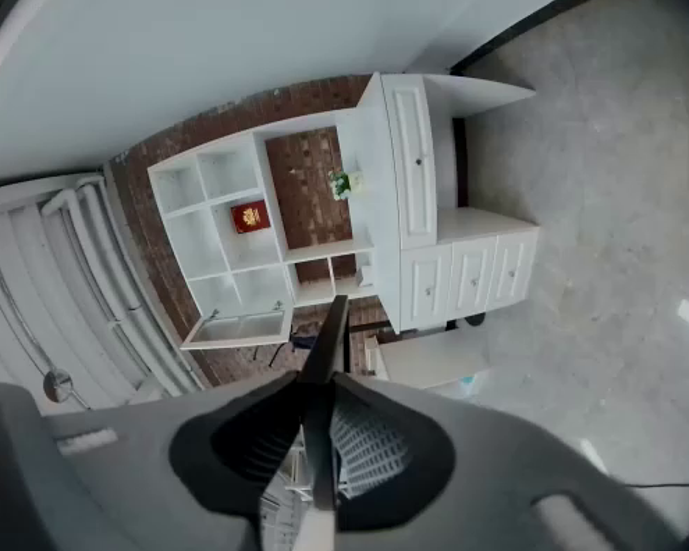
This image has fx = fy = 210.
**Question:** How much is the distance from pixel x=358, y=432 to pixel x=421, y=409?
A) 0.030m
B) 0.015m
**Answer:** A) 0.030m

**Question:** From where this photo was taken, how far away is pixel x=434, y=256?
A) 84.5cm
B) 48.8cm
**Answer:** A) 84.5cm

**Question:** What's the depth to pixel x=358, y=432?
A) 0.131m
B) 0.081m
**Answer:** B) 0.081m

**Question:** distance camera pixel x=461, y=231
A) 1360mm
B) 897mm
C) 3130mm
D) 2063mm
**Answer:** B) 897mm

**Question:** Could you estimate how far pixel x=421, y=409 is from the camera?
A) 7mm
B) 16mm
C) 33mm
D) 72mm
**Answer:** D) 72mm

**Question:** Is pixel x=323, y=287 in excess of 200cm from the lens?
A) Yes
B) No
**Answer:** B) No

